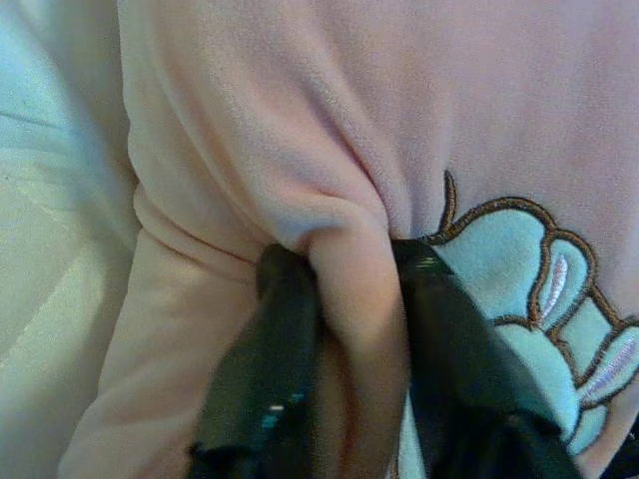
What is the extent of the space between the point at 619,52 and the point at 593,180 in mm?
26

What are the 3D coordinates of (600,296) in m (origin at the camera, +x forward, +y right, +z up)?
(0.101, 0.068, -0.014)

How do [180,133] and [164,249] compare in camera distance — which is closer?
[180,133]

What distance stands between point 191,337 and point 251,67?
6.7 centimetres

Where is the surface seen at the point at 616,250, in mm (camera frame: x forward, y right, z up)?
(96, 69, -3)

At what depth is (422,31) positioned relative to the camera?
0.255ft

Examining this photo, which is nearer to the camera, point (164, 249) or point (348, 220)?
point (348, 220)

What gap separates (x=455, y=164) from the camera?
0.289 feet

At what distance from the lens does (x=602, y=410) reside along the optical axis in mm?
108

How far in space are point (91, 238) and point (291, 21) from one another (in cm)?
9.7

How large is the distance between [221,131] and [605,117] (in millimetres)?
81

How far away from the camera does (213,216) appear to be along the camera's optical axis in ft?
0.321

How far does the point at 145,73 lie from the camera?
0.093 meters

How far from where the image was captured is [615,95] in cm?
8.6

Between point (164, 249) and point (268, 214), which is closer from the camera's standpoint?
point (268, 214)

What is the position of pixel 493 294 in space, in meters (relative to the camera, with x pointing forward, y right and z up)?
(0.095, 0.040, -0.013)

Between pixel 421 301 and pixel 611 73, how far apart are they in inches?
2.54

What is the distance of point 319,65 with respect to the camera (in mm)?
76

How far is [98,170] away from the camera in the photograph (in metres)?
0.126

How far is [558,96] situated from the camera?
0.278 feet
